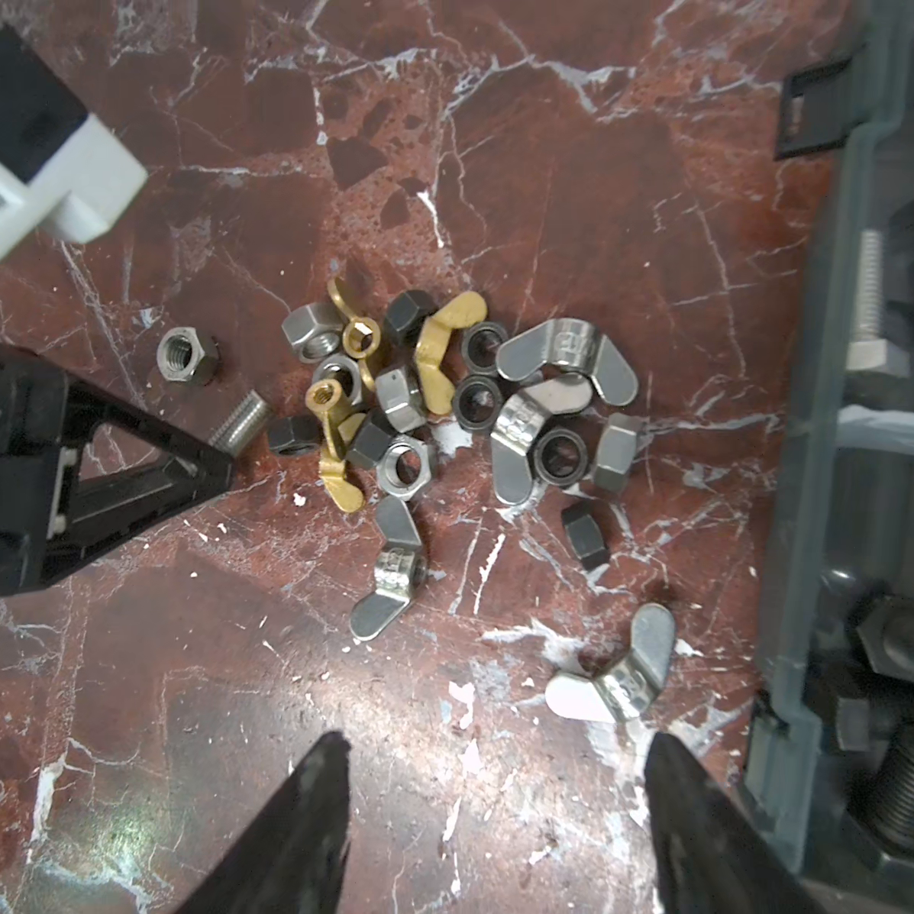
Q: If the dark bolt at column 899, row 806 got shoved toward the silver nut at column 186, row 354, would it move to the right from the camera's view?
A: No.
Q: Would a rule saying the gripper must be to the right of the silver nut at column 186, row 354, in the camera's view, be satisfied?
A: Yes.
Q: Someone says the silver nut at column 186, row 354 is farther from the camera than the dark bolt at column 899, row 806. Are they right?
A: Yes.
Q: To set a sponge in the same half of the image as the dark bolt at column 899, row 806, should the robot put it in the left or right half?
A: Right.
